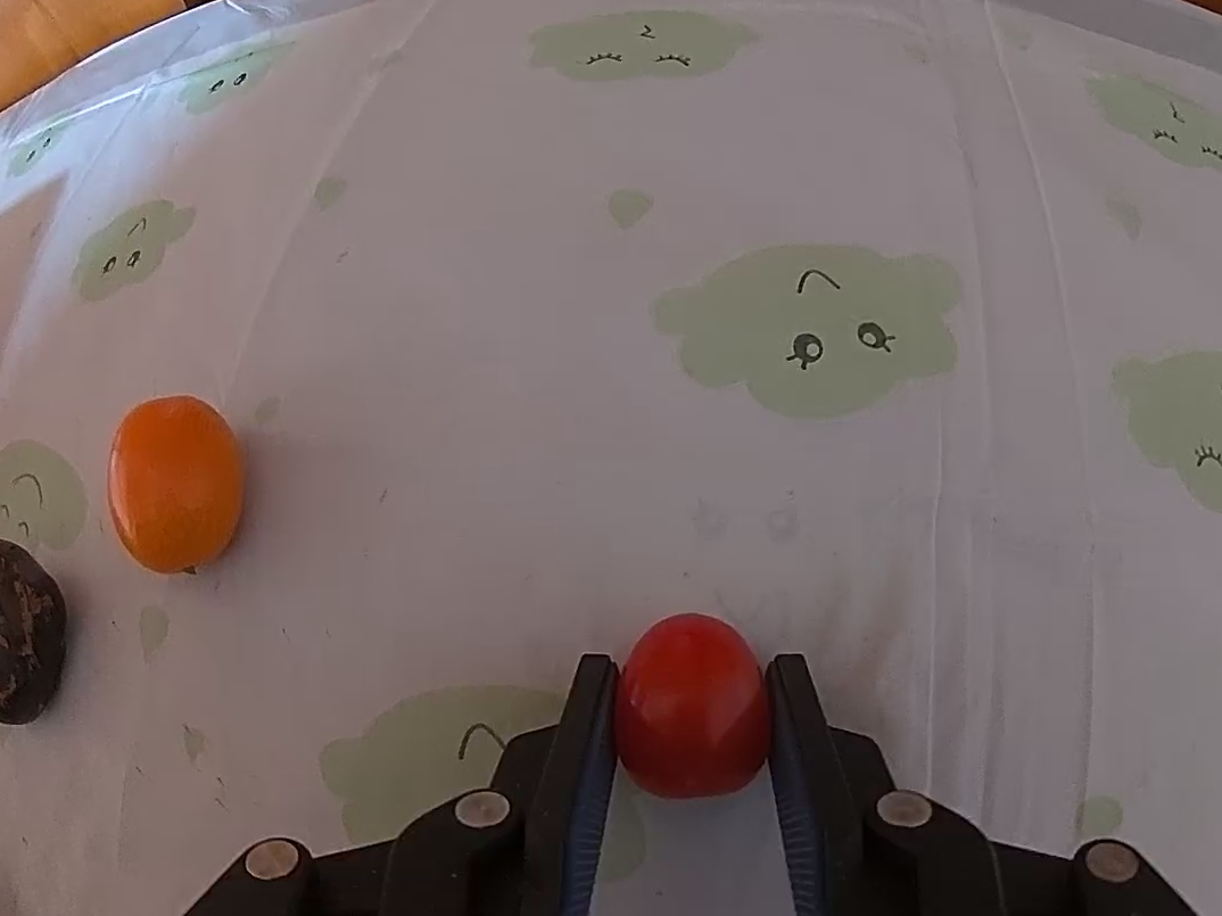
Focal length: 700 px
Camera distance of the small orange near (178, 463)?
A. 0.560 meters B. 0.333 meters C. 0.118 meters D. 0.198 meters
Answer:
C
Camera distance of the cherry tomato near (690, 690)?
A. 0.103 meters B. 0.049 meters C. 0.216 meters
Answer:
A
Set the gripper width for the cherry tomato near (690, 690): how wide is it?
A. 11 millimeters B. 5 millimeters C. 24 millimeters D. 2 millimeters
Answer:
C
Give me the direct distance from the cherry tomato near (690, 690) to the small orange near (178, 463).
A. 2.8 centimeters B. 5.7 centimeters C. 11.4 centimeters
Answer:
C
